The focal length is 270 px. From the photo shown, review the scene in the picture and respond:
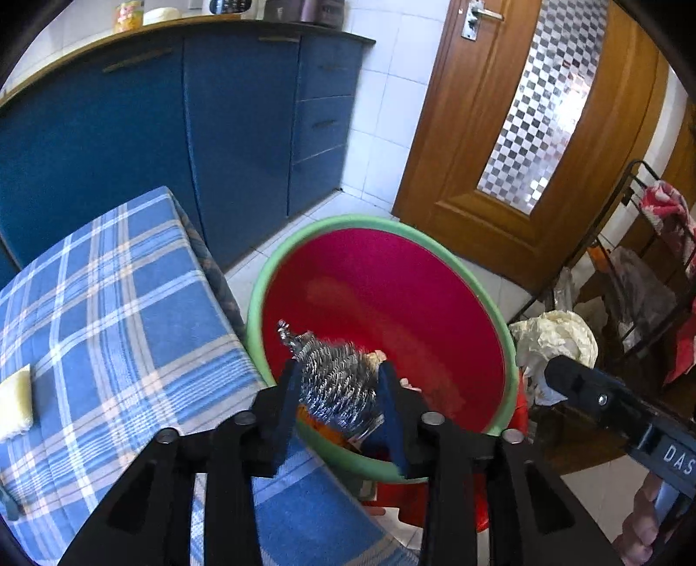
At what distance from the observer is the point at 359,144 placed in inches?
42.18

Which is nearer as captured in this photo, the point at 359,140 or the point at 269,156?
the point at 269,156

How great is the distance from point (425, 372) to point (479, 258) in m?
0.88

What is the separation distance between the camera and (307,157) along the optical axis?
907 millimetres

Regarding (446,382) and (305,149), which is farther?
(305,149)

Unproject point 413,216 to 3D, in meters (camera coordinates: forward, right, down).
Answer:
(1.067, 0.300, -0.340)

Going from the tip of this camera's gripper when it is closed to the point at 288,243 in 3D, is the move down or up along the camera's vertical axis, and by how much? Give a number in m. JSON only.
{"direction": "up", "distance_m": 0.082}

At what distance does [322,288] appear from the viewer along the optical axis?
31.2 centimetres

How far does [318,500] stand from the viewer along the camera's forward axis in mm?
109

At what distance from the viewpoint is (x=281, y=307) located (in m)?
0.24

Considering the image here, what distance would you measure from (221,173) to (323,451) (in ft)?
2.31

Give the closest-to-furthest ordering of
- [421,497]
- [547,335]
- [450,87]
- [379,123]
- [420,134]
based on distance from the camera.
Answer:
1. [547,335]
2. [421,497]
3. [450,87]
4. [420,134]
5. [379,123]

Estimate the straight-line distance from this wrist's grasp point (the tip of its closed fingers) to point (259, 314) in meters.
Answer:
0.08

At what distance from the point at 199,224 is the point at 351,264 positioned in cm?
54.9

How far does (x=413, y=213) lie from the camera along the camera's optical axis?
105.8 centimetres

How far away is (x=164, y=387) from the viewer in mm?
130

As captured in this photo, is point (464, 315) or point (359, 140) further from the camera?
point (359, 140)

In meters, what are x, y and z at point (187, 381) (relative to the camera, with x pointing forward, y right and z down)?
(0.136, -0.093, 0.050)

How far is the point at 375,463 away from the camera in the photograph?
5.44 inches

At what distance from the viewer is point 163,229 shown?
0.698ft

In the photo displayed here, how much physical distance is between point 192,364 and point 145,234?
6.15 inches

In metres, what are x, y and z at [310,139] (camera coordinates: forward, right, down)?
(0.855, -0.116, -0.574)

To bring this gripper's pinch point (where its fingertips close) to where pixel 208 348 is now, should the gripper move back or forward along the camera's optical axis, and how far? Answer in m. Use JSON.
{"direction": "forward", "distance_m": 0.021}

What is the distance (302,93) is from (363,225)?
70.6 centimetres

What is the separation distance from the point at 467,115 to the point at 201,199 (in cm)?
86.8

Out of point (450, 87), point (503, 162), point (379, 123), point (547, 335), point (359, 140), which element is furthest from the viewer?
point (359, 140)

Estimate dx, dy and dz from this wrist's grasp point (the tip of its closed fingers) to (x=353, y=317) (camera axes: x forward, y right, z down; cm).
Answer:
(25.7, 1.6, -0.6)
